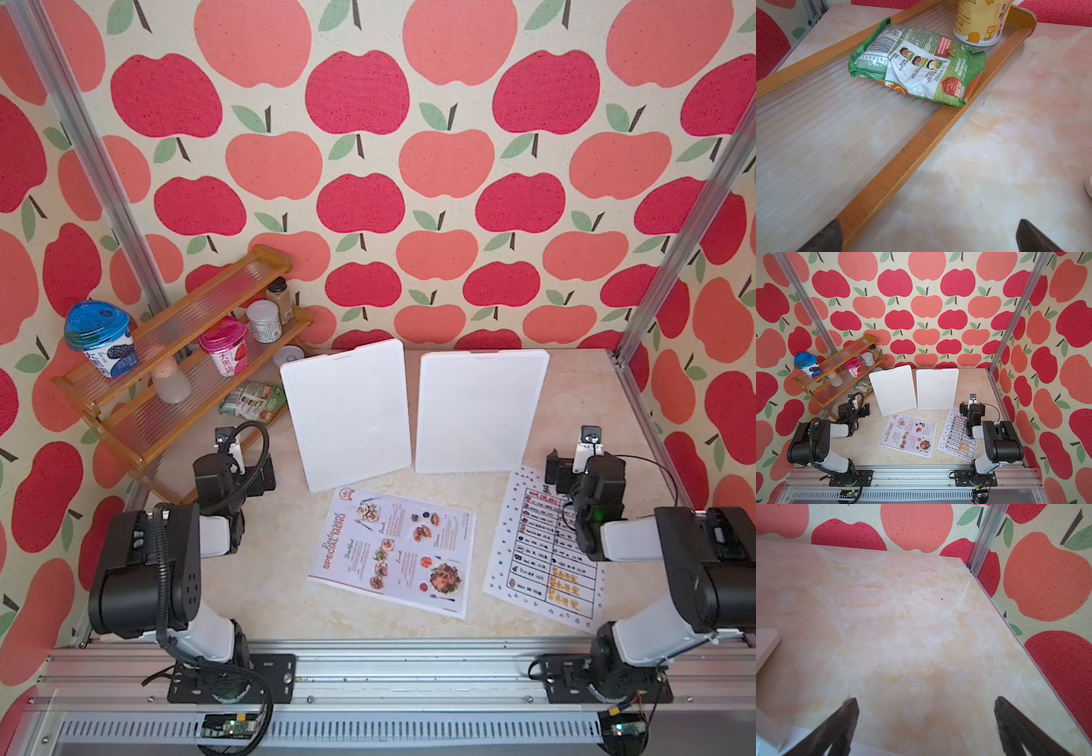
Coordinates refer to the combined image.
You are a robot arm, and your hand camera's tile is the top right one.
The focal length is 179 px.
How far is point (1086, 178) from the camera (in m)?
0.172
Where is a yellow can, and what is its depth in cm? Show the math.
Pixel: (981, 9)
Opposite edges: (957, 5), (1008, 13)
Apparent size = √((1008 - 957)² + (13 - 5)²) = 52 px
True size ≈ 6.8 cm
Distance = focal length × true size / apparent size = 179 × 6.8 / 52 = 23.4 cm
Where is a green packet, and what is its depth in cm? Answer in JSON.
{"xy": [921, 61], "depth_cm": 20.5}
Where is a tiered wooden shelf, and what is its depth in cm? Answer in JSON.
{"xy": [899, 161], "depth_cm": 15.0}
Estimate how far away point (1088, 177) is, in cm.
17.3
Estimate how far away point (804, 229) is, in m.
0.134
